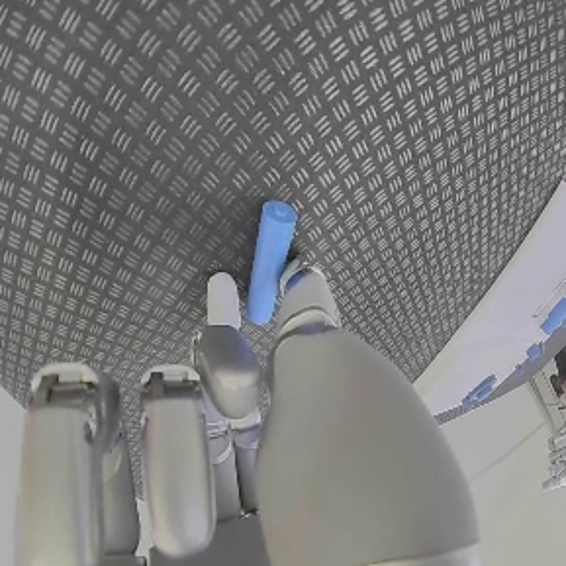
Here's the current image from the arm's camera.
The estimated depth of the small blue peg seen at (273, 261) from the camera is 4.3 inches.
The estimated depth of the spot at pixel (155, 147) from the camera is 3.4 inches.
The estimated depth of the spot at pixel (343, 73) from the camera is 3.4 inches.
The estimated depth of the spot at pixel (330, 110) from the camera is 3.7 inches.
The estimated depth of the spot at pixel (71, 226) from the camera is 3.5 inches.
